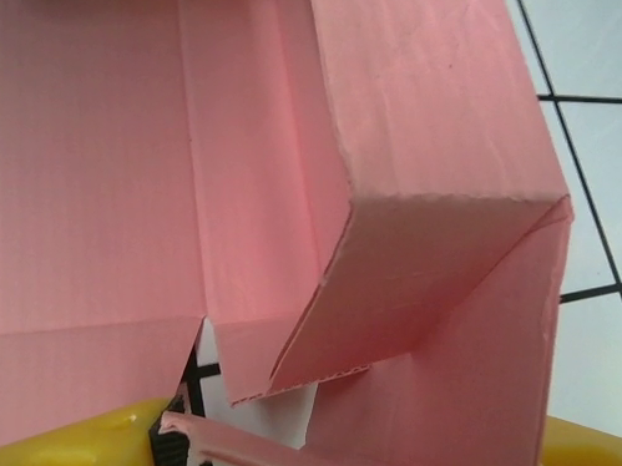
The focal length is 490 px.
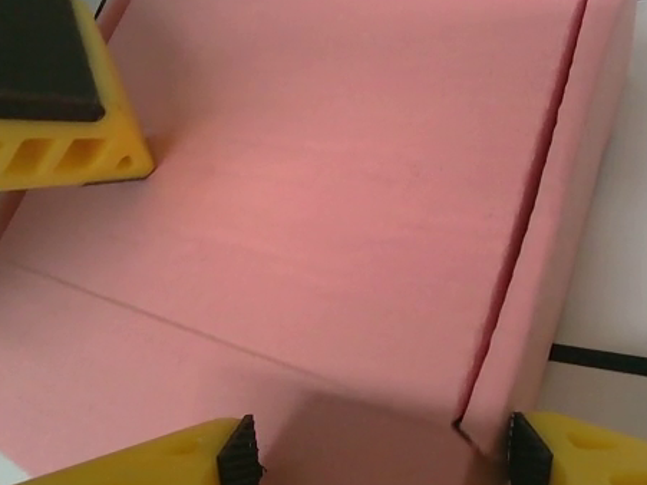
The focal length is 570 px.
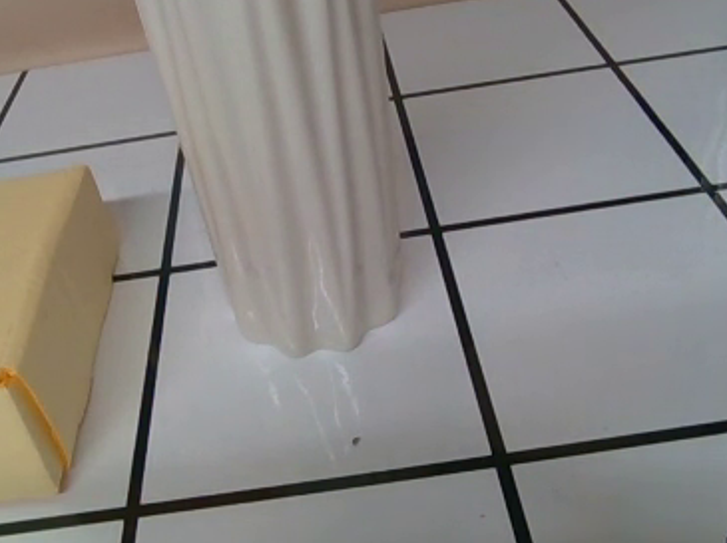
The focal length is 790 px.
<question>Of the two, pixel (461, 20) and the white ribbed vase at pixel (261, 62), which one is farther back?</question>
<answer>pixel (461, 20)</answer>
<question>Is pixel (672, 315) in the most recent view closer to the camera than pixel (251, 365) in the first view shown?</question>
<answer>no</answer>
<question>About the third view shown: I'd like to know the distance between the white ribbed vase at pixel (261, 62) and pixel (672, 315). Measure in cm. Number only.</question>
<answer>14.8</answer>
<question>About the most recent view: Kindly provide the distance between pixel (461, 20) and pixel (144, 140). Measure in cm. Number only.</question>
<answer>17.9</answer>
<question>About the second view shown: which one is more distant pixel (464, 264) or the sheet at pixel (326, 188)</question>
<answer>sheet at pixel (326, 188)</answer>
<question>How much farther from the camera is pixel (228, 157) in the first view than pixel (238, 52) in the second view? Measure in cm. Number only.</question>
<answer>2.4</answer>
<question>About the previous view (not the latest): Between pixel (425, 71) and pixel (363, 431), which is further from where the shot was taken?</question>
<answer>pixel (425, 71)</answer>
